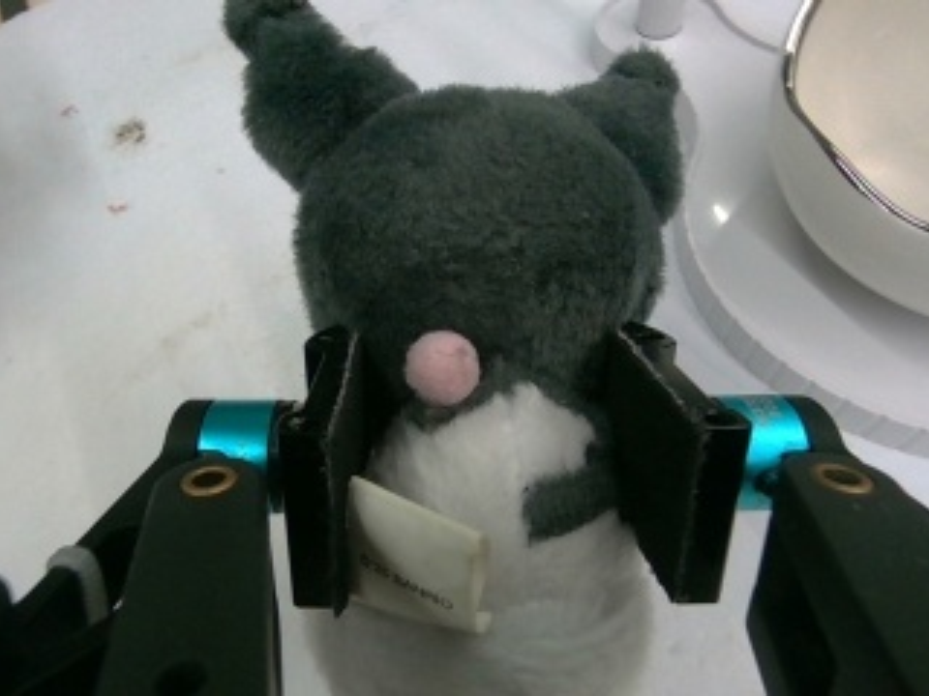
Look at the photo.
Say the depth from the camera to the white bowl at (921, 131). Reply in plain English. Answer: Around 222 millimeters.
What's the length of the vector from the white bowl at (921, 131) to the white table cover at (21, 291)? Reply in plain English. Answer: My estimate is 371 millimeters.
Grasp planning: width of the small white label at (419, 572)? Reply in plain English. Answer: I'd put it at 18 millimeters.
